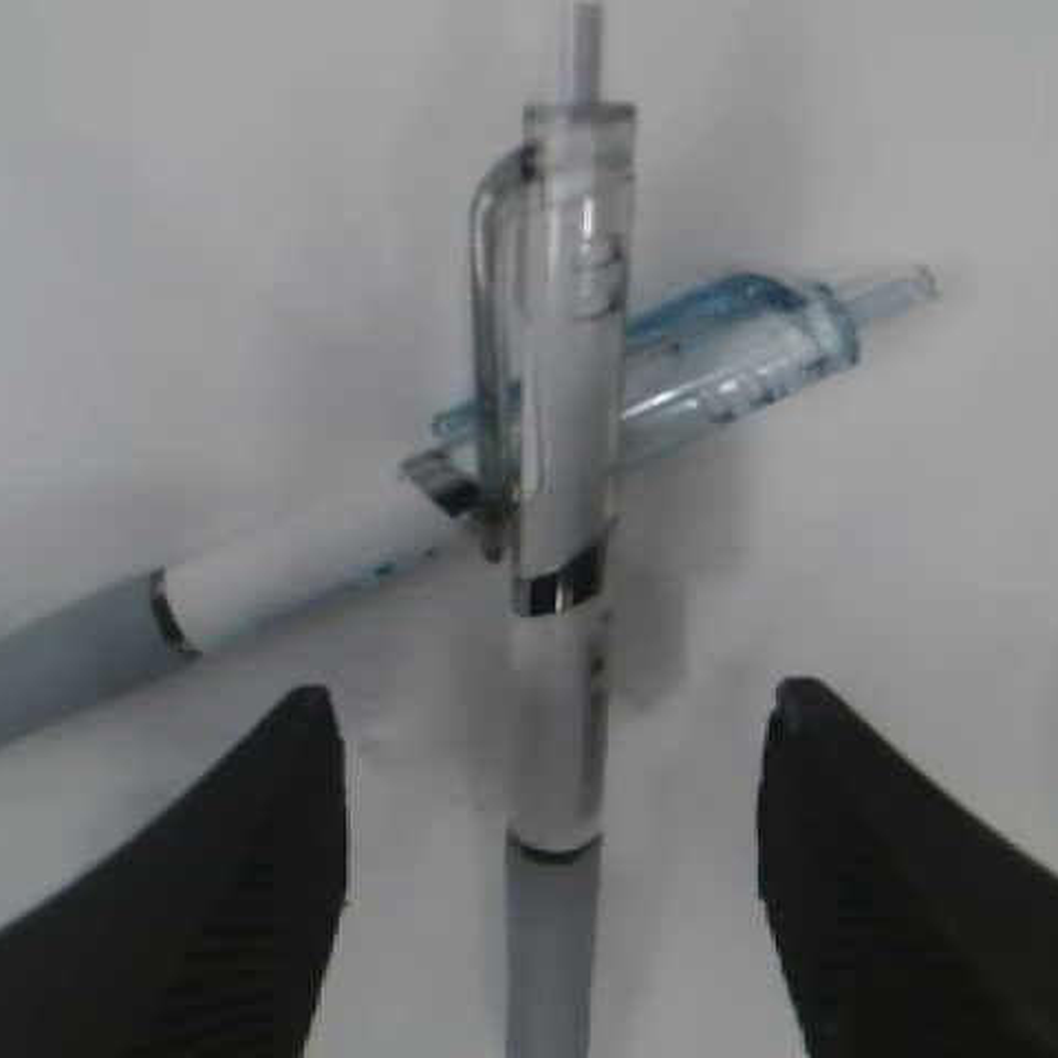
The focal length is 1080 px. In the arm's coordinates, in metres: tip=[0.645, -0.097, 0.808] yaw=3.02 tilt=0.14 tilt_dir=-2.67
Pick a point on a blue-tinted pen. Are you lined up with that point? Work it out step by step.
Blue-tinted pen: pixel (686, 389)
Where the gripper would land: (547, 700)
Gap right in the image ≈ 0.019 m
Gap up in the image ≈ 0.033 m
Image right, in the arm's axes = (cos(yaw), sin(yaw)) = (cos(3.02), sin(3.02)) = (-0.993, 0.121)
Image up, in the arm's axes = (-sin(yaw), cos(yaw)) = (-0.121, -0.993)
Move = gap right × image right + gap up × image up = 0.019 × (-0.993, 0.121) + 0.033 × (-0.121, -0.993) = (-0.023, -0.030) m
New position = tip + move = (0.645, -0.097) + (-0.023, -0.030) = (0.622, -0.127) m
Distance to move = √((-0.023)² + (-0.030)²) = 0.038 m
Lined up (within 0.02 m)? 0.038 ≥ 0.02, so no
